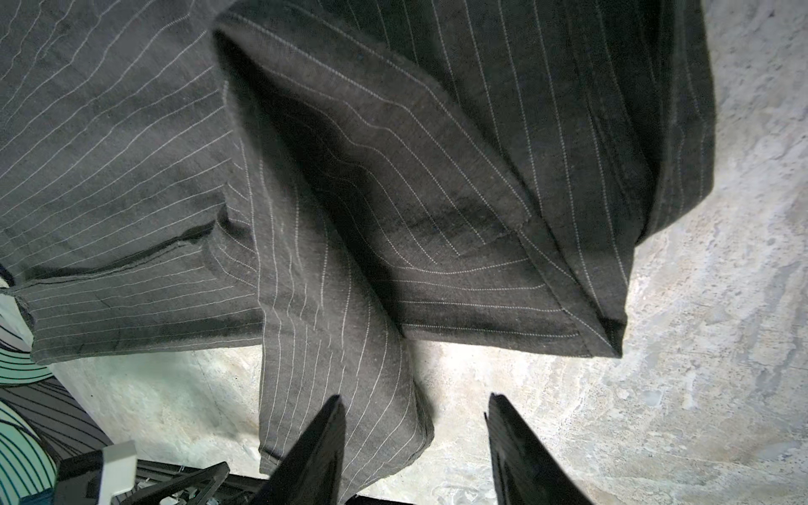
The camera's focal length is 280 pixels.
Determine, in the wrist camera frame, whether the TCP must shift up or down to point straight at the cloth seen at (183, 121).
Answer:
Up.
How much does the wrist need to advance for the fingertips to be even with the cloth?
Answer:
14 cm.
Measure the sideways offset of the cloth from the jaws.
Answer:
15 cm to the left.
